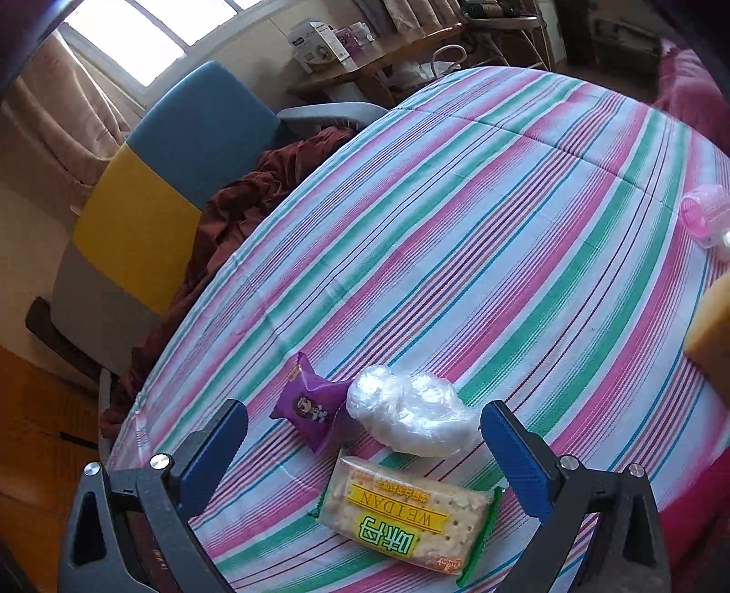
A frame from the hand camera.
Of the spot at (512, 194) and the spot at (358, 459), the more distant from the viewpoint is the spot at (512, 194).
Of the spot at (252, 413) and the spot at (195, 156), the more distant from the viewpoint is the spot at (195, 156).
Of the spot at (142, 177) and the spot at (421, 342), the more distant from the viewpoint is the spot at (142, 177).
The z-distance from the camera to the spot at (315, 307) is 0.247 m.
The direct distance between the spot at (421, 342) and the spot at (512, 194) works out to 0.149 m.
